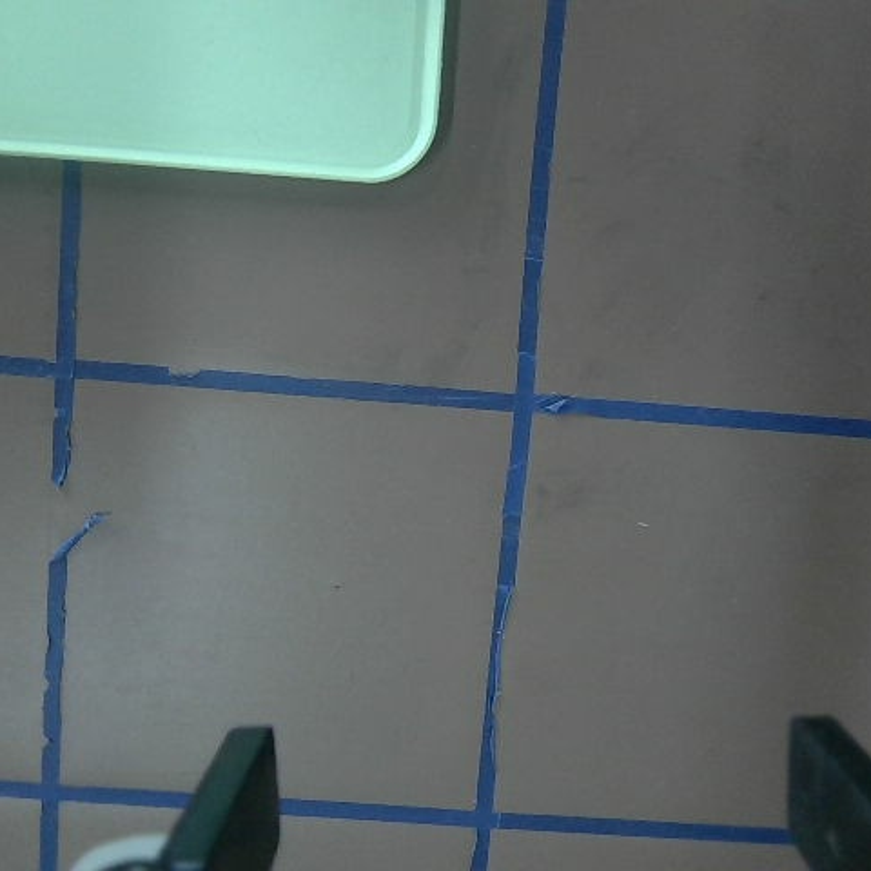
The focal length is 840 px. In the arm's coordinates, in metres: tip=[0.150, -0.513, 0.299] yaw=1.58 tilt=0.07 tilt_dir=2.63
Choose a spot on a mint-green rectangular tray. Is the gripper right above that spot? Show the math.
Mint-green rectangular tray: pixel (313, 89)
Spot straight below the gripper: (472, 521)
Offset right in the picture ≈ -0.077 m
Offset up in the picture ≈ 0.226 m
Picture right, in the arm's axes = (cos(yaw), sin(yaw)) = (cos(1.58), sin(1.58)) = (-0.009, 1.000)
Picture up, in the arm's axes = (-sin(yaw), cos(yaw)) = (-1.000, -0.009)
Move = offset right × picture right + offset up × picture up = -0.077 × (-0.009, 1.000) + 0.226 × (-1.000, -0.009) = (-0.225, -0.079) m
Goal = tip + move = (0.150, -0.513) + (-0.225, -0.079) = (-0.075, -0.592) m
Length of the move = √((-0.225)² + (-0.079)²) = 0.238 m
Lined up (within 0.02 m)? 0.238 ≥ 0.02, so no
